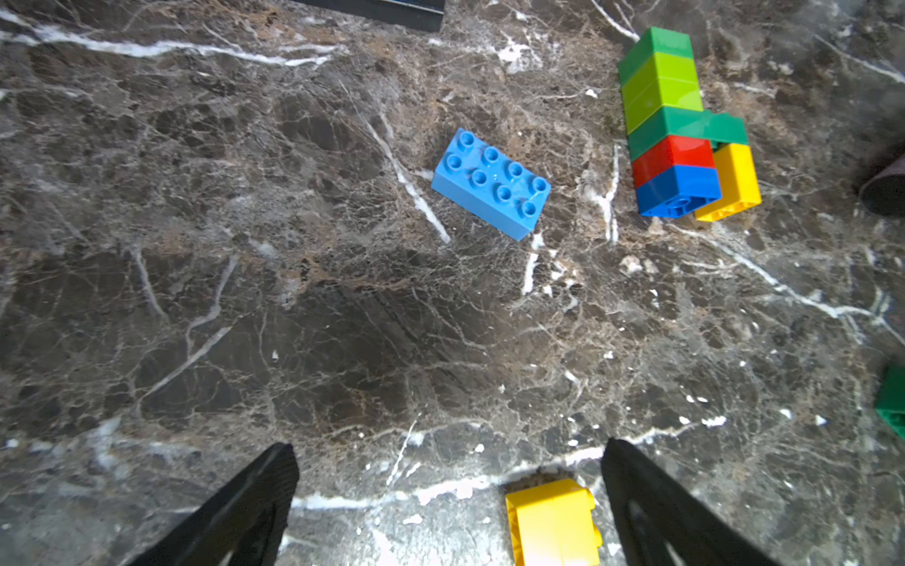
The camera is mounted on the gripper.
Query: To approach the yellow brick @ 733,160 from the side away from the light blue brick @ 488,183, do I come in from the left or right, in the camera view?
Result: right
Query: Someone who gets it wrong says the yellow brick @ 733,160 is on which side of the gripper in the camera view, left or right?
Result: left
